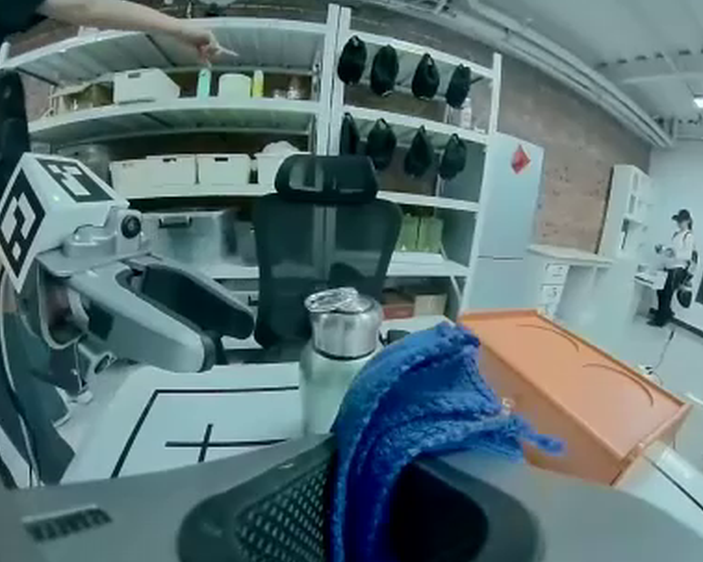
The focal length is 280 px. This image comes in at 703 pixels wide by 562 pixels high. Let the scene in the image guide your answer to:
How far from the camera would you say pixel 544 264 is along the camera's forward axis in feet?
6.739

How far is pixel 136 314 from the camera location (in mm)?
132

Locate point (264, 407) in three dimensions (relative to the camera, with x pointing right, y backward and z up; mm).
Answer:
(-93, -272, -131)

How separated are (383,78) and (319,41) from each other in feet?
1.427

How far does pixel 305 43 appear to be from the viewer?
1325mm

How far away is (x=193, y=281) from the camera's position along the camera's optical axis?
0.707 ft

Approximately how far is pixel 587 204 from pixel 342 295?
397.4 centimetres

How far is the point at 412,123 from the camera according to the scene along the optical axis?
141.7cm

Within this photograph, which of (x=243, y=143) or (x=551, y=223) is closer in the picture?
(x=243, y=143)

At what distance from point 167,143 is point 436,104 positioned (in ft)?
6.753

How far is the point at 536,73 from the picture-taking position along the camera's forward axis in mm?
2167

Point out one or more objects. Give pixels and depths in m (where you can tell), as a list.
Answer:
- bottle (340, 338): 0.187 m
- blue cloth (405, 403)

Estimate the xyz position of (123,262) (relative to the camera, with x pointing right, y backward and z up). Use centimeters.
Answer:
(-17.2, -18.2, 1.6)

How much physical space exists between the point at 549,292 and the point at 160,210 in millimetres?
2997

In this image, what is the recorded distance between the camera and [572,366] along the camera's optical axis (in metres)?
0.234

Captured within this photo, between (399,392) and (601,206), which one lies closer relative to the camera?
(399,392)

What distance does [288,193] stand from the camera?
945 mm

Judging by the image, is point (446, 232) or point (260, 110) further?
point (446, 232)
